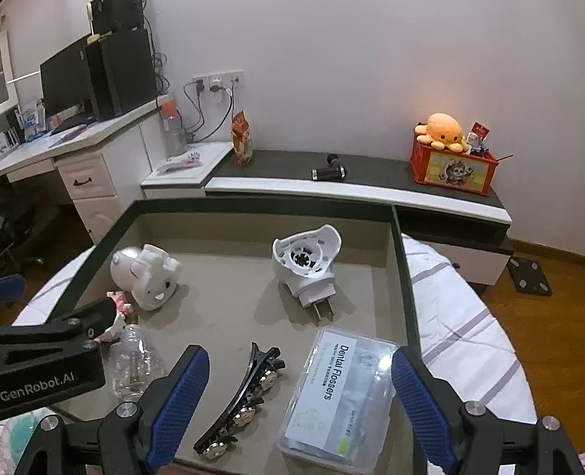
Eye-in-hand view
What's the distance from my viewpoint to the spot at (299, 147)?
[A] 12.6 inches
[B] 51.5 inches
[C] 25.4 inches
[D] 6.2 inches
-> [B] 51.5 inches
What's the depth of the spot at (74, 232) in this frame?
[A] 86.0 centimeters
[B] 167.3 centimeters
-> [B] 167.3 centimeters
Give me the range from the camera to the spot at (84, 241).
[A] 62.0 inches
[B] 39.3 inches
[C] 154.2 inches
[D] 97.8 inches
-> [A] 62.0 inches
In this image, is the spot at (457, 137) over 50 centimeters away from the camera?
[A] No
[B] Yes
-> [B] Yes
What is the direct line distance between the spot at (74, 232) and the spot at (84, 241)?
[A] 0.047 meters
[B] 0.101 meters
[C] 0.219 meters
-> [C] 0.219 meters
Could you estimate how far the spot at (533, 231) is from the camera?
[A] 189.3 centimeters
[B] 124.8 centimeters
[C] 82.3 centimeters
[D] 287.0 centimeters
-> [B] 124.8 centimeters
